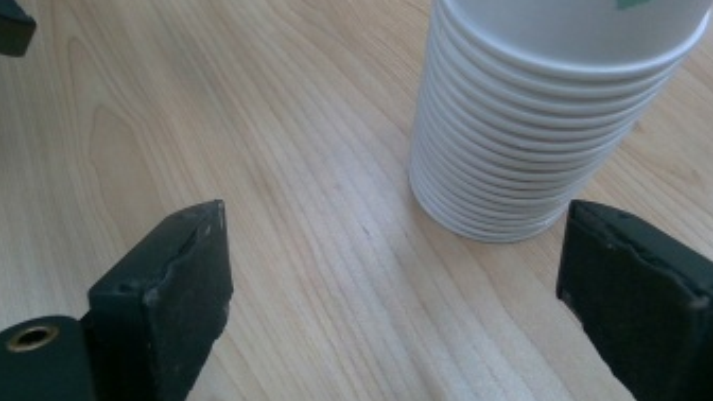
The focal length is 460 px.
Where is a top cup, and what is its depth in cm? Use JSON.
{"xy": [590, 13], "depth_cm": 10.0}
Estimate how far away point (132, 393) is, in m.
0.067
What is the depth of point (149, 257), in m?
0.072
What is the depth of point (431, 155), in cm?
17.0
